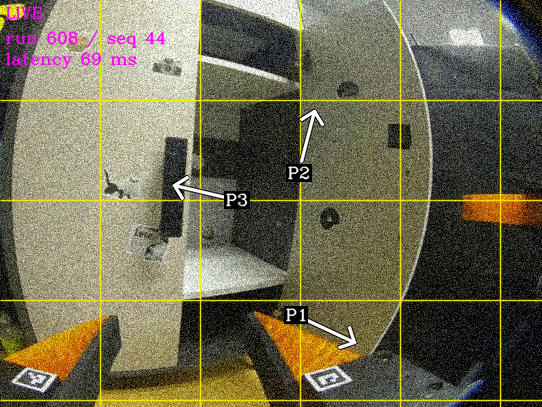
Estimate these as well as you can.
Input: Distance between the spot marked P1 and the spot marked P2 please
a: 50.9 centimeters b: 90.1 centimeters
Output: a
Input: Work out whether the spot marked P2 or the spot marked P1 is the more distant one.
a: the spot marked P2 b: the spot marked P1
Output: a
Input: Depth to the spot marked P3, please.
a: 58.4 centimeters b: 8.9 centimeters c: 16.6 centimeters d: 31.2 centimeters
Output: d
